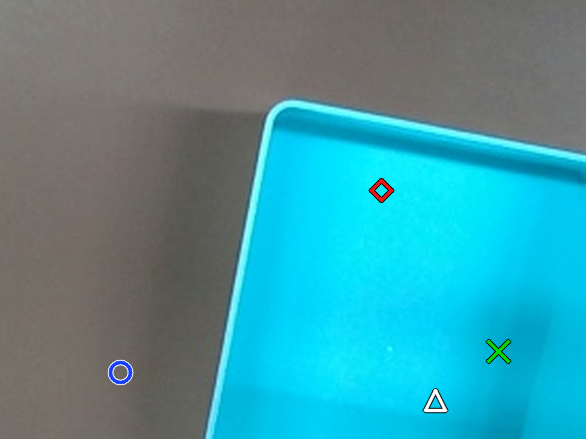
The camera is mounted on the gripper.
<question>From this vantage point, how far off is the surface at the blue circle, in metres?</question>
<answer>Roughly 0.566 m</answer>
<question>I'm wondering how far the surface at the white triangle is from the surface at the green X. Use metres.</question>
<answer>Roughly 0.056 m</answer>
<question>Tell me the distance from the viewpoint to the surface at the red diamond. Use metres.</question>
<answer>Roughly 0.565 m</answer>
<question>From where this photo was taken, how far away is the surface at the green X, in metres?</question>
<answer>Roughly 0.591 m</answer>
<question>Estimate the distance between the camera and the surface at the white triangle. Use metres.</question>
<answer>Roughly 0.592 m</answer>
